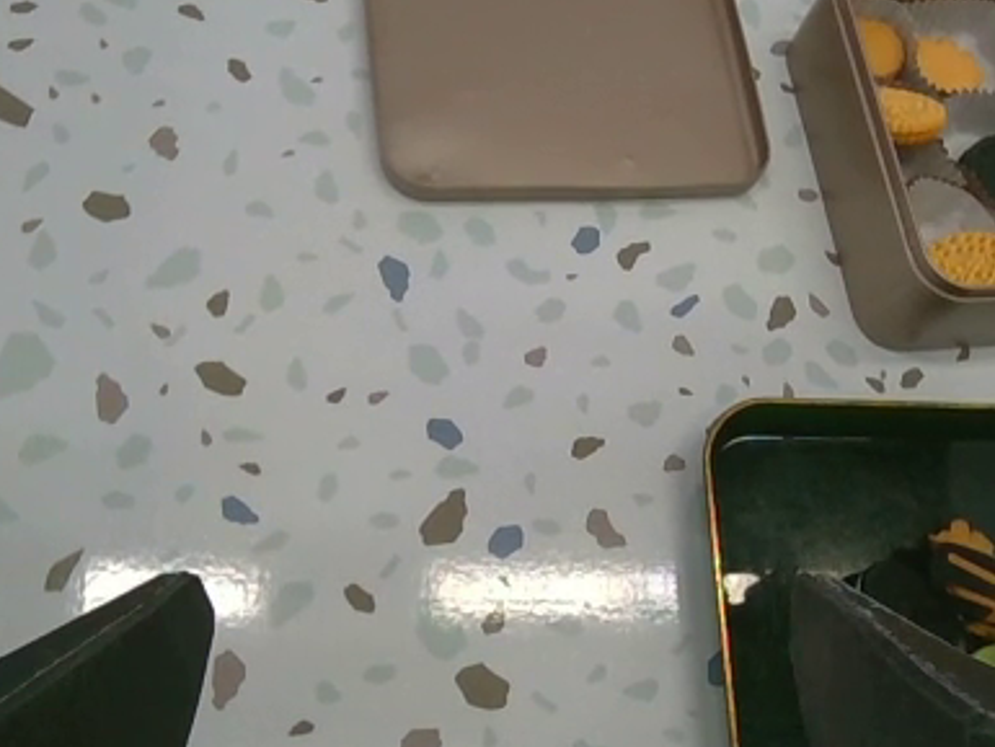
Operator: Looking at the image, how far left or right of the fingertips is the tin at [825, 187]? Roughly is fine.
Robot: I need to move sideways to line up with the tin at [825, 187], and the move is 143 millimetres right.
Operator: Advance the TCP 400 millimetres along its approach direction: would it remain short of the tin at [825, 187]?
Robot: no
